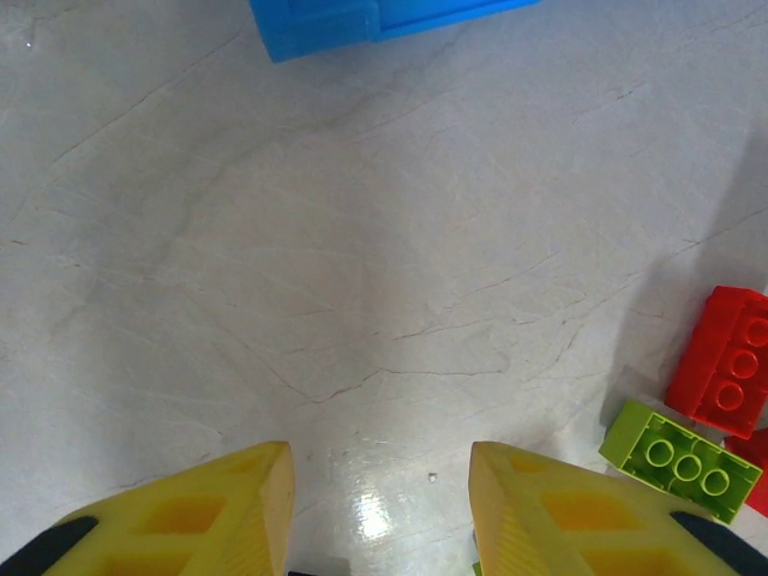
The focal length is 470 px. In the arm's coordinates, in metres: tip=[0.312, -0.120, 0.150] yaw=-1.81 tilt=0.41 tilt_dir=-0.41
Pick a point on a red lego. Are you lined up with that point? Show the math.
Red lego: pixel (726, 361)
Going straight down, the gripper lands at: (358, 349)
Error right in the picture ≈ 0.168 m
Error up in the picture ≈ -0.005 m
Picture right, in the arm's axes = (cos(yaw), sin(yaw)) = (cos(-1.81), sin(-1.81)) = (-0.237, -0.972)
Picture up, in the arm's axes = (-sin(yaw), cos(yaw)) = (0.972, -0.237)
Move = error right · picture right + error up · picture up = 0.168 · (-0.237, -0.972) + (-0.005) · (0.972, -0.237) = (-0.045, -0.162) m
New position = tip + move = (0.312, -0.120) + (-0.045, -0.162) = (0.267, -0.282) m
Length of the move = √((-0.045)² + (-0.162)²) = 0.168 m
Lined up (within 0.02 m)? 0.168 ≥ 0.02, so no
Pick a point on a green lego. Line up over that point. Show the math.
Green lego: pixel (678, 445)
Going straight down, the gripper lands at: (358, 349)
Error right in the picture ≈ 0.151 m
Error up in the picture ≈ -0.046 m
Picture right, in the arm's axes = (cos(yaw), sin(yaw)) = (cos(-1.81), sin(-1.81)) = (-0.237, -0.972)
Picture up, in the arm's axes = (-sin(yaw), cos(yaw)) = (0.972, -0.237)
Move = error right · picture right + error up · picture up = 0.151 · (-0.237, -0.972) + (-0.046) · (0.972, -0.237) = (-0.080, -0.136) m
New position = tip + move = (0.312, -0.120) + (-0.080, -0.136) = (0.232, -0.256) m
Length of the move = √((-0.080)² + (-0.136)²) = 0.158 m
Lined up to begin with (within 0.02 m)? 0.158 ≥ 0.02, so no
